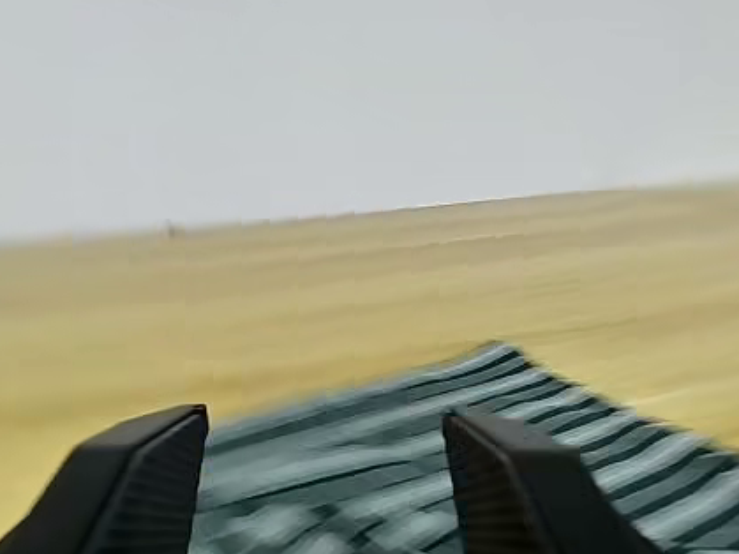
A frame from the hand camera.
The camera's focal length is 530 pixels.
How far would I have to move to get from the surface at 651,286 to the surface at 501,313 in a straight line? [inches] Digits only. 6.4
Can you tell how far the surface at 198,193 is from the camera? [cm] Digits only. 61.6
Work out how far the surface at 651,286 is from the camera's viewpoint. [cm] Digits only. 51.5
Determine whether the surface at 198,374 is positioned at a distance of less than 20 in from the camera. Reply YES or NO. YES.
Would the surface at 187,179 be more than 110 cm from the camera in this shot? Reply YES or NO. NO.
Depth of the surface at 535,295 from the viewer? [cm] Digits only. 48.0
